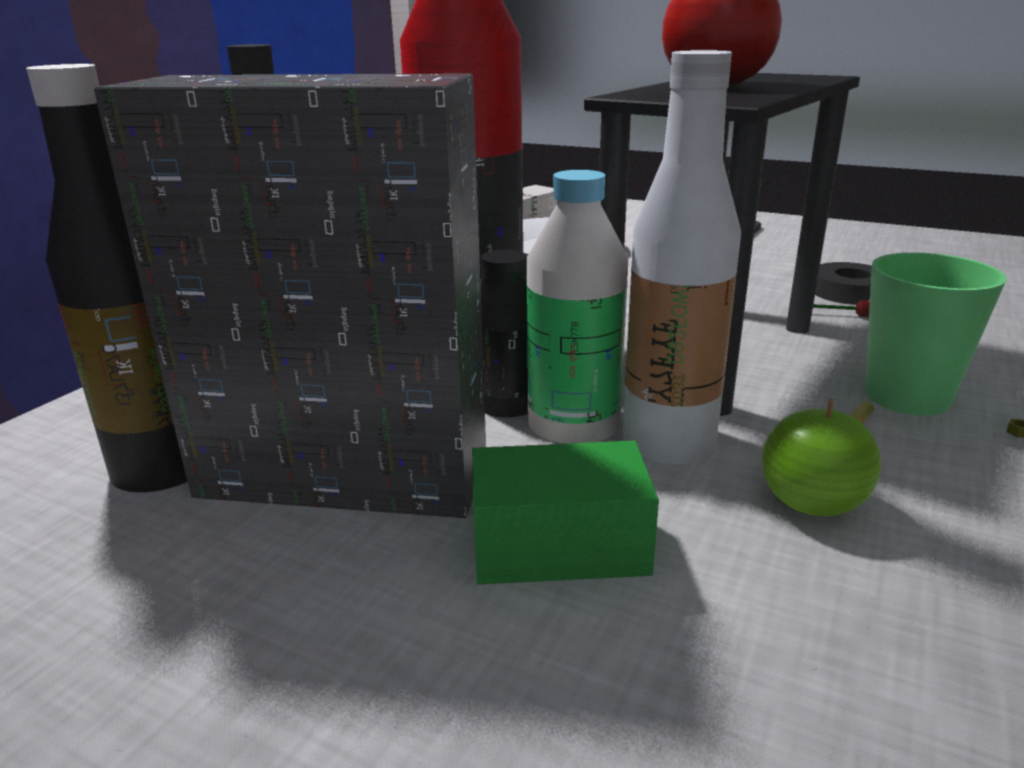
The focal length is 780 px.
Input: Depth comparison between the box at pixel (310, 281) and the cup at pixel (925, 327): which is farther?
Output: The cup
Input: Which one's nearer, the block at pixel (563, 512) or the bottle at pixel (576, 316)?
Output: The block
Input: Could you tell me how far apart the spot at pixel (361, 473) and the bottle at pixel (576, 316) really are?
Output: Around 15.4 centimetres
Input: I want to know how far the spot at pixel (224, 118) is from the camera.
Output: Around 35.0 centimetres
Input: Give me the range from the camera to the spot at pixel (361, 473).
Output: Around 42.6 centimetres
Input: depth from camera for the spot at pixel (543, 549)
Output: Around 37.3 centimetres
Input: So how far away from us is the spot at pixel (95, 261) in this picture?
Output: Around 39.7 centimetres
